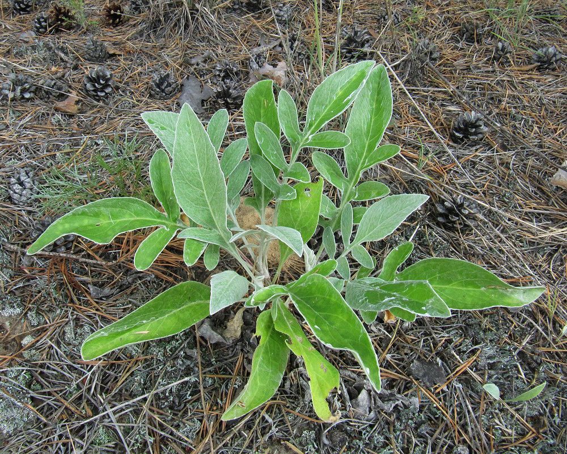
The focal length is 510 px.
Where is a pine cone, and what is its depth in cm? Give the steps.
Pixel: (456, 212)
Edges: (435, 211), (478, 213)
Span in pixels = √((478 − 435)² + (213 − 211)²) = 43 px
Physical span ≈ 4.7 cm
Distance = focal length × physical span / span in pixels = 510 × 4.7 / 43 = 55.7 cm
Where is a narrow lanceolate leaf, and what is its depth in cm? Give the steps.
Pixel: (468, 284)
Edges: (402, 270), (534, 300)
Span in pixels = √((534 − 402)² + (300 − 270)²) = 135 px
Physical span ≈ 11.2 cm
Distance = focal length × physical span / span in pixels = 510 × 11.2 / 135 = 42.3 cm
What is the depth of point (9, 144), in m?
0.602
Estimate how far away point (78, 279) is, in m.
0.508
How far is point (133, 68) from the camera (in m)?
0.699
